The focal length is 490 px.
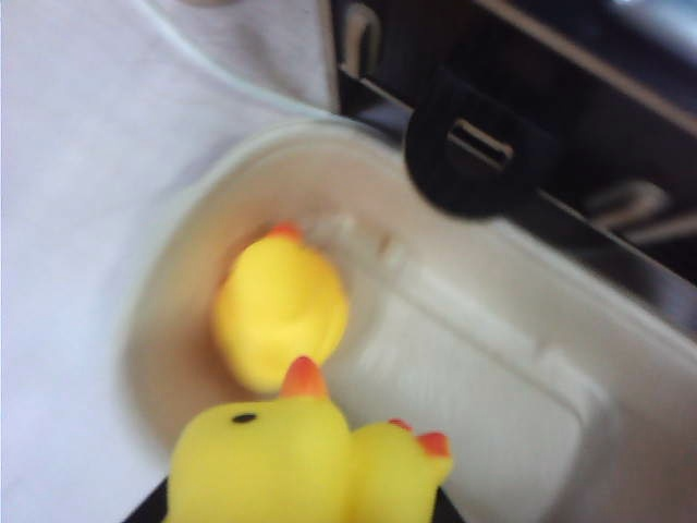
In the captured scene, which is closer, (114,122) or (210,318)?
(210,318)

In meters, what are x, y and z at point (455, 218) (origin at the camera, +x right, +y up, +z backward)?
(0.025, 0.010, -0.123)

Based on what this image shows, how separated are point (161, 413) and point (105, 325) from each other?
65 mm

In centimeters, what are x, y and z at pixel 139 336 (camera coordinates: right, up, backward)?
(-6.3, -2.2, -14.7)

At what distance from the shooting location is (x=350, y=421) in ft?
0.622

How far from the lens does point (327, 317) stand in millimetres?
171

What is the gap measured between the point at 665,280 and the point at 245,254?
0.512 feet

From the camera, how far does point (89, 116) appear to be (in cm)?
20.5

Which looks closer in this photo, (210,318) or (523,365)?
(210,318)

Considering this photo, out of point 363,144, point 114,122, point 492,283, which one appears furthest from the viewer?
point 114,122

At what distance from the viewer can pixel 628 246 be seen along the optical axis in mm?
151

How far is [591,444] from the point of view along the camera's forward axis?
18.5 cm

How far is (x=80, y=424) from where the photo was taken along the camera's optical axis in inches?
7.47

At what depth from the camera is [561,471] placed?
18.6 cm

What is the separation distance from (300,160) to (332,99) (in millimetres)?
48

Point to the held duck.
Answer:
(294,458)

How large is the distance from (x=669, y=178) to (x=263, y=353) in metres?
0.124

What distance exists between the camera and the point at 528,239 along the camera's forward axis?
15.0cm
